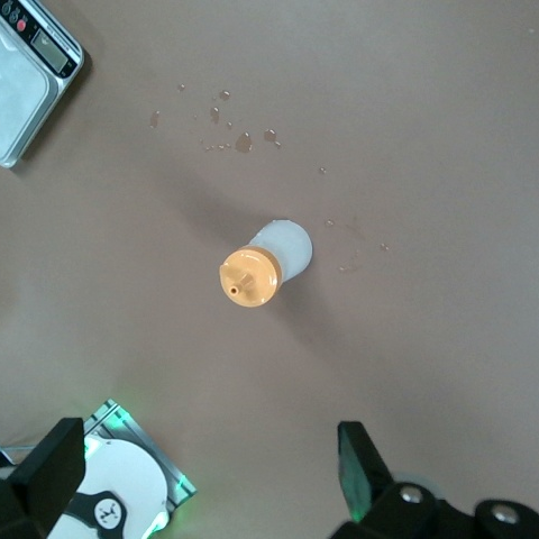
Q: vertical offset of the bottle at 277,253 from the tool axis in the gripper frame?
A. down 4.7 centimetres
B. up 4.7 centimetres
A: B. up 4.7 centimetres
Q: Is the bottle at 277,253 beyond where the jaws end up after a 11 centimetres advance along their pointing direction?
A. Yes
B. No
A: A. Yes
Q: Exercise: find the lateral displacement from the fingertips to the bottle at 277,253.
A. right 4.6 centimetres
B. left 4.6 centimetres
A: A. right 4.6 centimetres
